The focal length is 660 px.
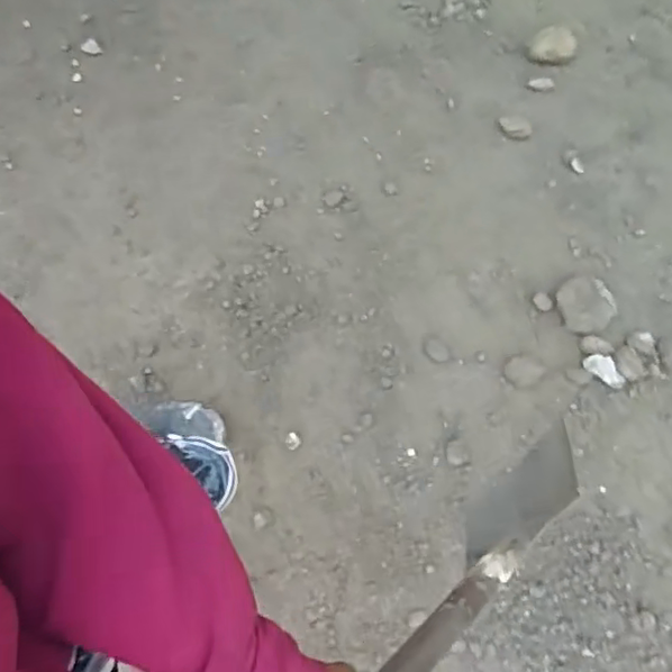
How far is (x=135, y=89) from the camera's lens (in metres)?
1.755

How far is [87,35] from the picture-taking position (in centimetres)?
181.7

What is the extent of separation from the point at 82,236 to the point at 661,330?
132.4 centimetres

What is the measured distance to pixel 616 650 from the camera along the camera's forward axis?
117.3cm

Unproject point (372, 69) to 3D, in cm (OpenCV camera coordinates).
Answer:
(9.7, -70.7, 176.0)

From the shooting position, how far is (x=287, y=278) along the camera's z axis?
4.872ft

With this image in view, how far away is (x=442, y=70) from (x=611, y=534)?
1.214m

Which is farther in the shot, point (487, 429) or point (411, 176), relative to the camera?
point (411, 176)

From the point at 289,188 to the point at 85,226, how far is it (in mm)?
504

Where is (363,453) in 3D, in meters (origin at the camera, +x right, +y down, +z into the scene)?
(0.055, 0.236, 1.337)

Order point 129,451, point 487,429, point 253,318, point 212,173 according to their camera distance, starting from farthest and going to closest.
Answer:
point 212,173
point 253,318
point 487,429
point 129,451

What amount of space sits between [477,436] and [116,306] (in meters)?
0.838

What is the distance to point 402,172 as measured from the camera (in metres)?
1.572

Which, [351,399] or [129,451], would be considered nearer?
[129,451]

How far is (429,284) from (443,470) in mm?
410

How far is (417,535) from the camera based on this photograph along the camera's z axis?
4.163ft

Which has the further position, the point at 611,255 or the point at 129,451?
the point at 611,255

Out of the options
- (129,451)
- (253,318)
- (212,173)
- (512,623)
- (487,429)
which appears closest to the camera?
(129,451)

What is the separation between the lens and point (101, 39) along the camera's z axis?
70.96 inches

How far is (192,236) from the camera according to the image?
1576 mm

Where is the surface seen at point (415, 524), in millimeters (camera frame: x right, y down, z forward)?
(152, 362, 1277)

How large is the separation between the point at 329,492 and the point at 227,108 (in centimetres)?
99.2

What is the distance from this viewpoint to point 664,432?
1.324 m
